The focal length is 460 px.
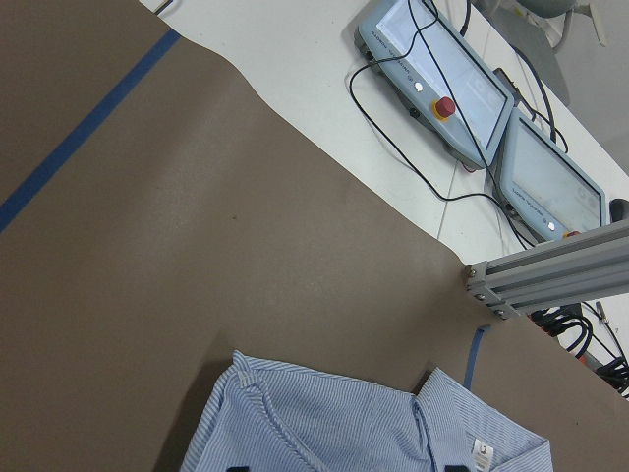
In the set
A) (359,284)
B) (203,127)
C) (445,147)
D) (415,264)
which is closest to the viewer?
(203,127)

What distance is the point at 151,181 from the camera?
32.8 cm

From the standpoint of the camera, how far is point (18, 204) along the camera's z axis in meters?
0.28

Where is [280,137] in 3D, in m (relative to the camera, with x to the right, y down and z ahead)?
(-0.031, -0.091, 0.409)

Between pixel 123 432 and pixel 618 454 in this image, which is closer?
pixel 123 432

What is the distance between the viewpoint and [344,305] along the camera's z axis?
15.43 inches

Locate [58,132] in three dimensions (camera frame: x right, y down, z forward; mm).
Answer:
(-170, -71, 302)

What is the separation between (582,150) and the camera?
103.6 centimetres

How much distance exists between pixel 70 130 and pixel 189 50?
12.7 centimetres

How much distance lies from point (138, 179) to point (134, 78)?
0.08 m

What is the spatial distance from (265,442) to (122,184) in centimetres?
20.4

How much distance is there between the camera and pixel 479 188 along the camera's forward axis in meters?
0.75

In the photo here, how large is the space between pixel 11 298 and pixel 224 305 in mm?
130

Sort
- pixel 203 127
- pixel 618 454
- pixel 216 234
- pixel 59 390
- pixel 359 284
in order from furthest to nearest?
pixel 618 454 → pixel 359 284 → pixel 203 127 → pixel 216 234 → pixel 59 390

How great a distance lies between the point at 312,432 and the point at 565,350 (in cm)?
38.1

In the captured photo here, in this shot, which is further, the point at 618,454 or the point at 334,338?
the point at 618,454

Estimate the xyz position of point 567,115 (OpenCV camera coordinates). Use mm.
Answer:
(581, -283, 1049)

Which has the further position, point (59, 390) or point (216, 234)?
point (216, 234)

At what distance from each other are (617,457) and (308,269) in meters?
0.48

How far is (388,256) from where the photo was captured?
439 mm

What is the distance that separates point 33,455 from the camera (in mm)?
243

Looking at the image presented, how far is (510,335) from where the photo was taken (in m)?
0.51

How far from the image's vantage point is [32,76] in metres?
0.30
